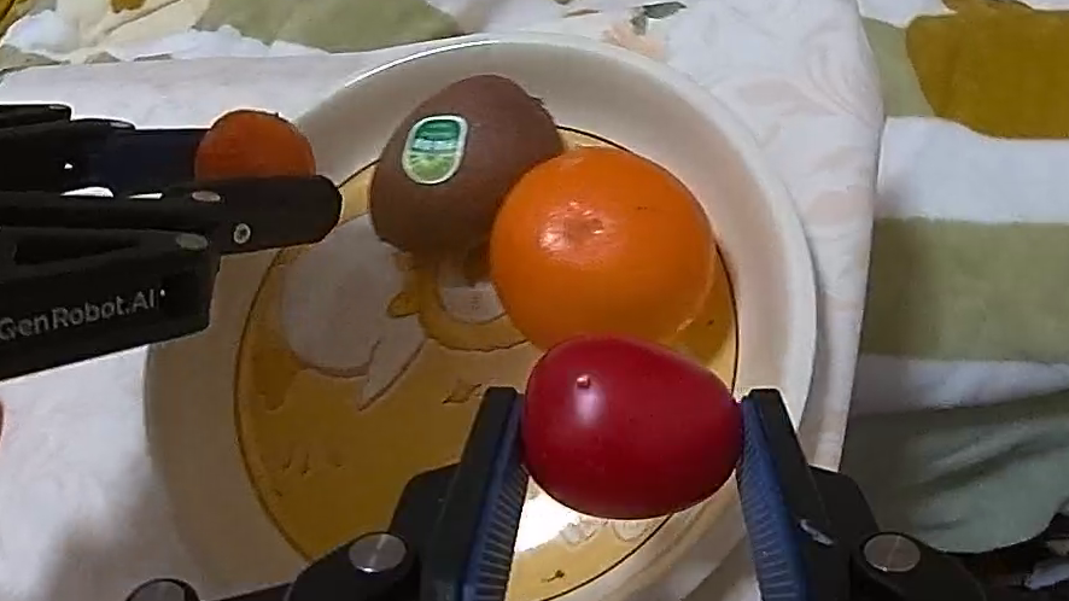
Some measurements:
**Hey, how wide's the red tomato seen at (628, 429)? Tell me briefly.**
About 0.034 meters, judging by the image.

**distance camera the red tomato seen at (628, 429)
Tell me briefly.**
Around 0.105 meters.

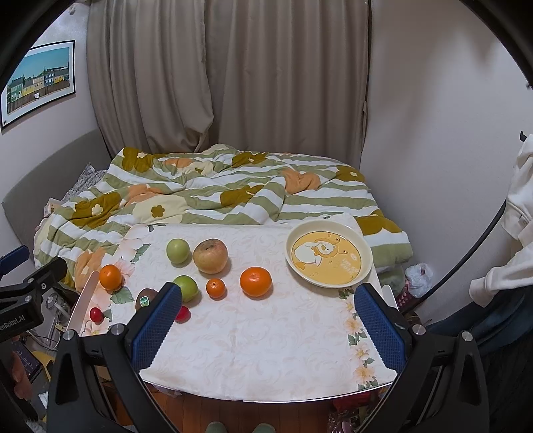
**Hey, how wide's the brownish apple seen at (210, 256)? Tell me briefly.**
About 0.070 meters, judging by the image.

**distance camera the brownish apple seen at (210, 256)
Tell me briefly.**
Around 0.379 meters.

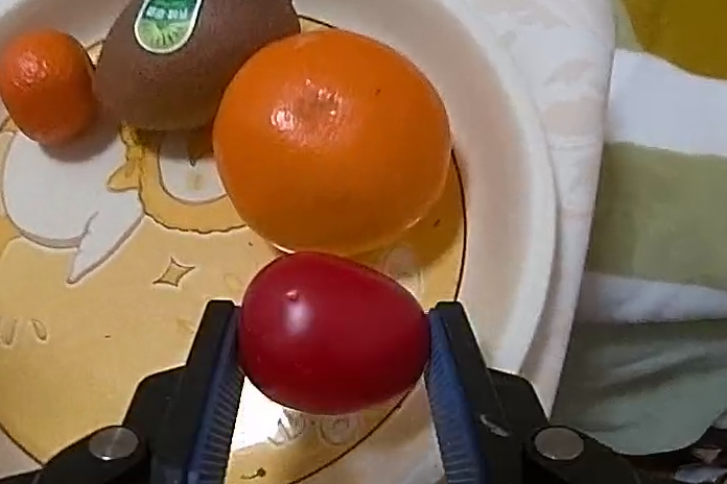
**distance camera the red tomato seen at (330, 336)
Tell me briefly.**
Around 0.105 meters.

